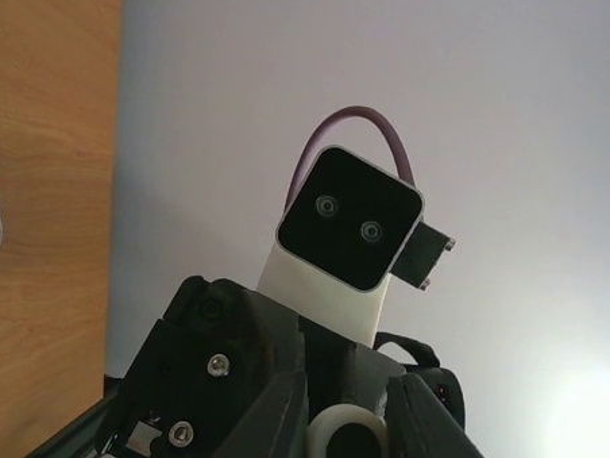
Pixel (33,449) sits 22.2 inches from the camera.
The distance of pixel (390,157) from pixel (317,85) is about 6.0 inches.
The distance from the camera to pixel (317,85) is 30.7 inches.
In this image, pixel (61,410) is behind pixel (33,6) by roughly 4.0 inches.
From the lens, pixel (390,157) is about 30.4 inches away.
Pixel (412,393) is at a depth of 3.1 inches.
